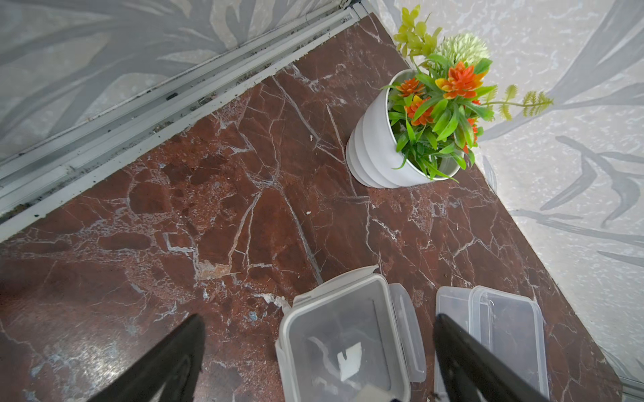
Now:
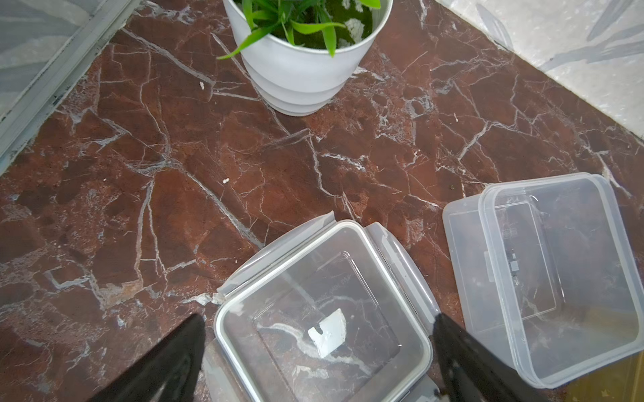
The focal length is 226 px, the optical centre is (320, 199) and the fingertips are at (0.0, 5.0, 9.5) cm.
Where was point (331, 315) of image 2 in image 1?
[354, 345]
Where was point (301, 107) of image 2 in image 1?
[372, 181]
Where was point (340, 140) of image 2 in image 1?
[386, 213]
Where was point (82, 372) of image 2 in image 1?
[164, 327]
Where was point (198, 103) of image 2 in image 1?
[305, 149]
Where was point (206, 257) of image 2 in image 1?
[279, 265]
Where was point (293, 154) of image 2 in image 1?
[355, 211]
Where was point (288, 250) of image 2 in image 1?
[342, 285]
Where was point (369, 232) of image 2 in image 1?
[390, 289]
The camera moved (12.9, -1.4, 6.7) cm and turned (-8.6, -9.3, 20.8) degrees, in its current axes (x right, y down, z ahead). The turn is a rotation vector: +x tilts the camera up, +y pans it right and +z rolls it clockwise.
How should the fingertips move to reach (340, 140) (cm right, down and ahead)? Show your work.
Match in image 1: (386, 213)
Lens distortion: small
Without the rotation = (386, 213) rotated by (8.6, 9.3, -20.8) degrees = (423, 146)
Parallax in x = 423 − 340 = 83 px
Pixels from centre = 423 − 320 = 103 px
Depth = (focal length × move right − pixels from centre × move ahead) ÷ parallax = (226 × 12.9 − 103 × 6.7) ÷ 83 = (2915.4 − 690.1) ÷ 83 = 2225.3 ÷ 83 = 26.8 cm
Right of the camera ≈ 2.4 cm
Down from the camera ≈ -6.6 cm
From the fingertips = (right, down, depth) − fingertips = (2.4, -6.6, 26.8) − (0.0, 5.0, 9.5) = (2.4, -11.6, 17.3) cm
Between the fingers? no
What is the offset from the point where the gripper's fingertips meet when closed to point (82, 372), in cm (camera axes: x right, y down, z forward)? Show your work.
Match in image 1: (164, 327)
Lens distortion: small
Without the rotation = (164, 327) rotated by (8.6, 9.3, -20.8) degrees = (262, 312)
Parallax in x = 262 − 82 = 180 px
Pixels from centre = 262 − 320 = -58 px
Depth = (focal length × move right − pixels from centre × move ahead) ÷ parallax = (226 × 12.9 − (-58) × 6.7) ÷ 180 = (2915.4 − (-388.6)) ÷ 180 = 3304 ÷ 180 = 18.4 cm
Right of the camera ≈ -19.5 cm
Down from the camera ≈ 13.2 cm
From the fingertips = (right, down, depth) − fingertips = (-19.5, 13.2, 18.4) − (0.0, 5.0, 9.5) = (-19.5, 8.2, 8.9) cm
Between the fingers? no
